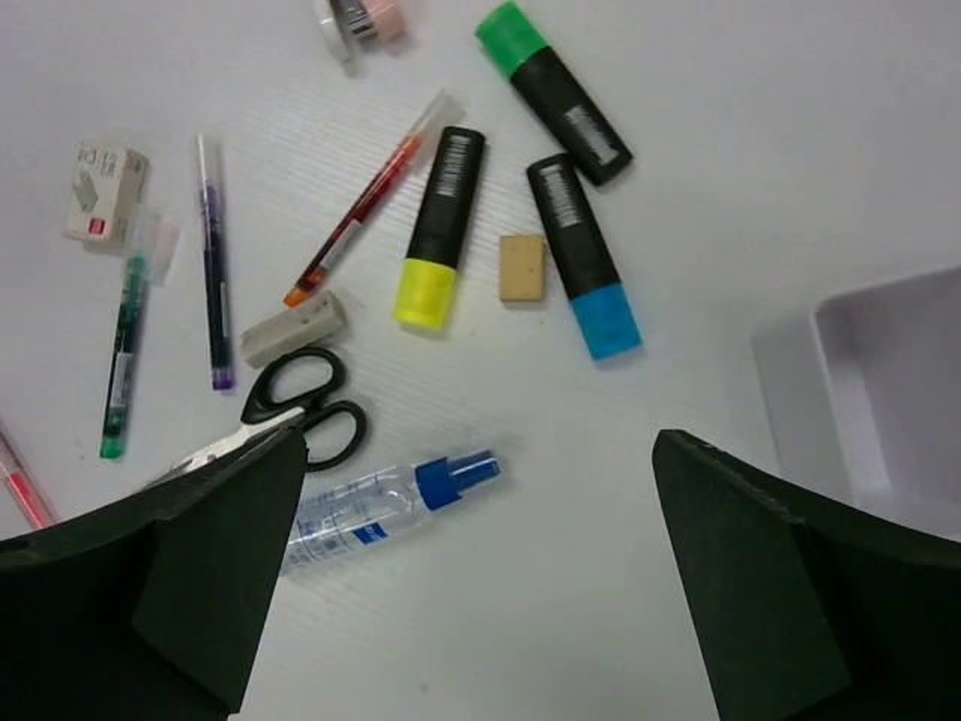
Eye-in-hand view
From the camera's own point of view, is the eraser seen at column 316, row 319 toward its right or left?

Left.

Suppose I mirror this picture across its horizontal axis. Would the eraser then appear on the right or left?

Left.

